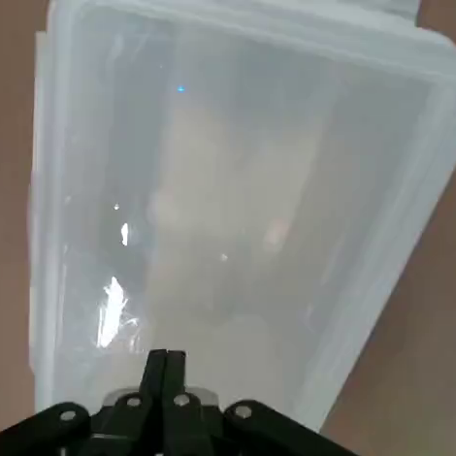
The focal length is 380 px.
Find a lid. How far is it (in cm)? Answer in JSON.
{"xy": [244, 162], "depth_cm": 24.9}
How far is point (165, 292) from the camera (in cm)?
29.3
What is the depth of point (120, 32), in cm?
22.1
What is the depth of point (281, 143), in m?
0.244
